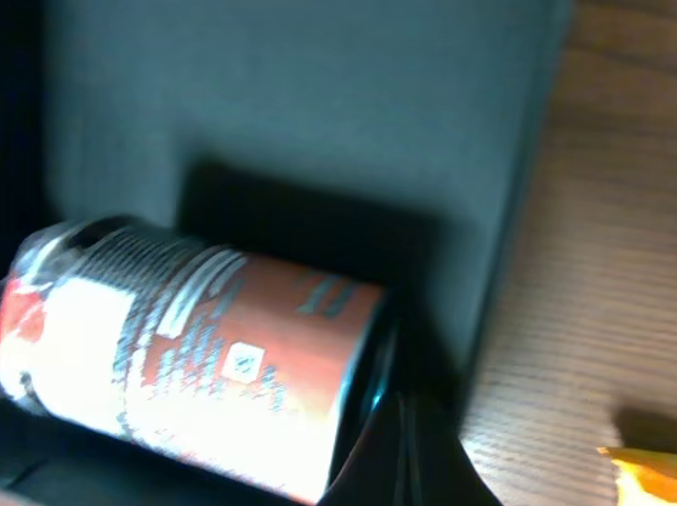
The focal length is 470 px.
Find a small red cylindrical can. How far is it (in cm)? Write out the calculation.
Location: (206, 349)
Endpoints: (156, 449), (225, 246)
Apparent size = √((225 - 156)² + (449 - 246)²) = 214 px
Actual size ≈ 5.9 cm
Distance = focal length × actual size / apparent size = 470 × 5.9 / 214 = 13.0 cm
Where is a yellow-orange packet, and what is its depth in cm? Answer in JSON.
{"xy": [670, 485], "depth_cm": 14.5}
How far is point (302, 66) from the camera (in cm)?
16.0
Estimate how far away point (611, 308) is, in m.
0.159
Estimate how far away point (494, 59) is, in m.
0.147
